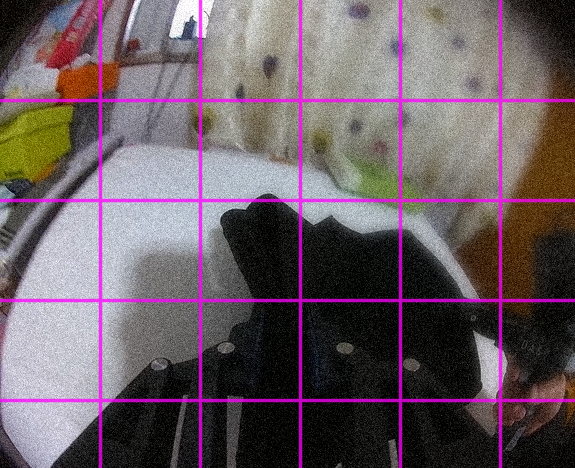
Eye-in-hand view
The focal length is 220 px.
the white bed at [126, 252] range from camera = 19.3 centimetres
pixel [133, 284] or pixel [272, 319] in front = pixel [272, 319]
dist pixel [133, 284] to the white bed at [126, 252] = 4.4 centimetres
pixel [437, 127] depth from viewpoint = 49.9 centimetres
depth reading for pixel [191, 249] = 22.6 centimetres
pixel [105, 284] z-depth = 16.0 centimetres
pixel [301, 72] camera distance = 37.2 centimetres
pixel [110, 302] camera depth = 15.2 centimetres
